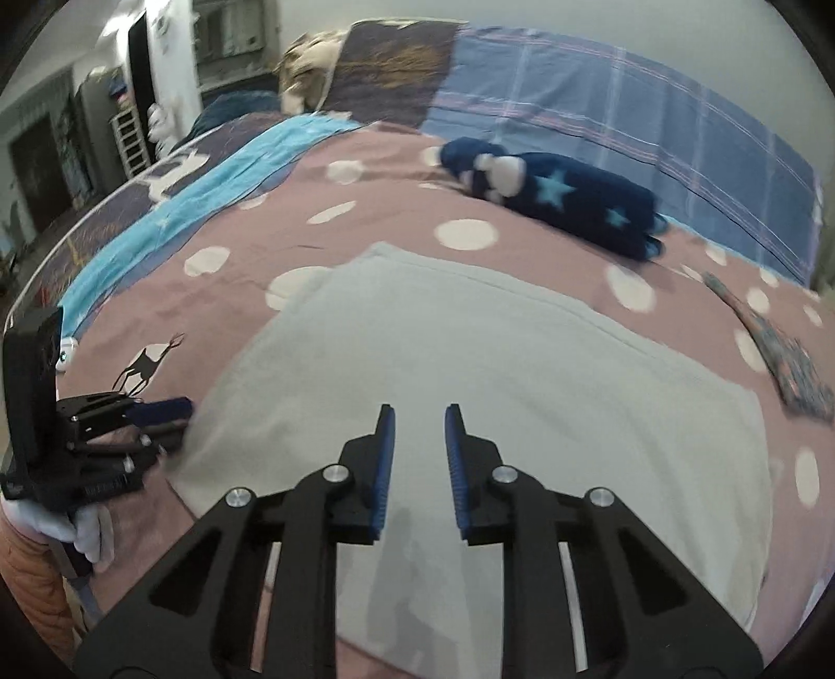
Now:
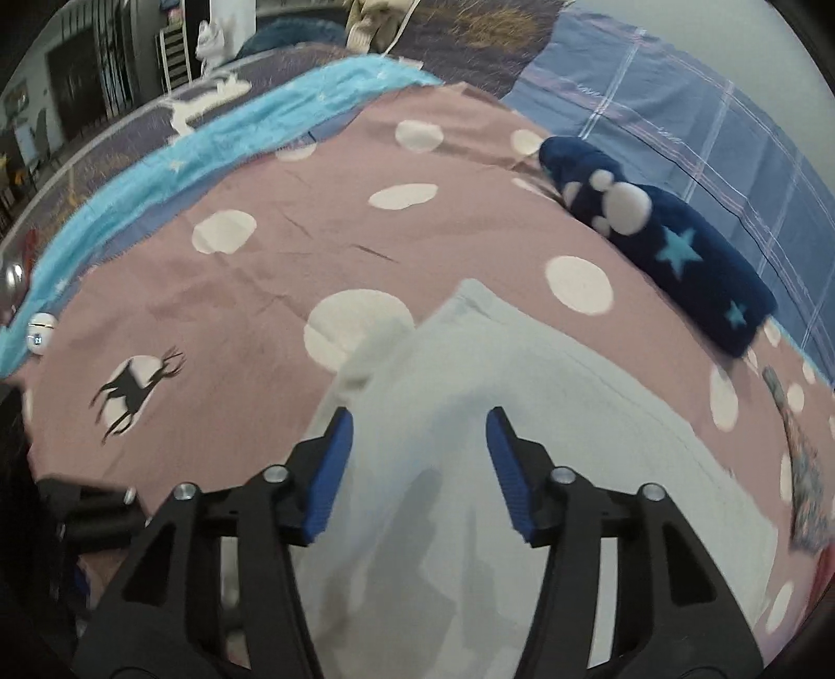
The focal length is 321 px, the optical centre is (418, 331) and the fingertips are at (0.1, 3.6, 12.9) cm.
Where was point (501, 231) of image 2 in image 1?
[402, 216]
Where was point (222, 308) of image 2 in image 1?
[210, 301]
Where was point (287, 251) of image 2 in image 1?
[253, 261]
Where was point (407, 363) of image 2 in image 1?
[328, 291]
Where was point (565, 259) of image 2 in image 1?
[455, 222]
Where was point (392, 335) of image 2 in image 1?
[317, 278]
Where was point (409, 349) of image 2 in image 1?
[328, 282]
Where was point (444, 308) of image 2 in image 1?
[357, 258]
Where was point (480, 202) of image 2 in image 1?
[388, 202]
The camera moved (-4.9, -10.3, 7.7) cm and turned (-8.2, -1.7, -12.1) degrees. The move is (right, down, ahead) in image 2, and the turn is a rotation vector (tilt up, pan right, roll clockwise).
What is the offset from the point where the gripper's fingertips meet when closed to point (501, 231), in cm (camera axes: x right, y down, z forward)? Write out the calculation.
Same point in image 1: (402, 216)
Lens distortion: small
Corrected for the turn = (402, 216) rotated by (8.2, 1.7, 12.1) degrees = (442, 161)
Parallax in y = 161 − 231 = -70 px
Pixels from centre = 161 − 331 = -170 px
Depth = (focal length × move down − pixels from centre × move ahead) / parallax = (321 × (-10.3) − (-170) × 7.7) / (-70) = (-3306.3 − (-1309)) / (-70) = -1997.3 / (-70) = 28.5 cm
Right of the camera ≈ 7.8 cm
Down from the camera ≈ -9.4 cm
From the fingertips = (right, down, depth) − fingertips = (7.8, -9.4, 28.5) − (0.1, 3.6, 12.9) = (7.7, -13.0, 15.6) cm
Would closing now pinch that exact spot? no
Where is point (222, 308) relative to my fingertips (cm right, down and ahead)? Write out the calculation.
Same point in image 1: (210, 301)
Lens distortion: too large to triangulate
Estimated depth ≈ 21.1 cm
Right of the camera ≈ -15.0 cm
Down from the camera ≈ -1.7 cm
From the fingertips = (right, down, depth) − fingertips = (-15.0, -1.7, 21.1) − (0.1, 3.6, 12.9) = (-15.1, -5.3, 8.2) cm
Would closing now pinch that exact spot? no
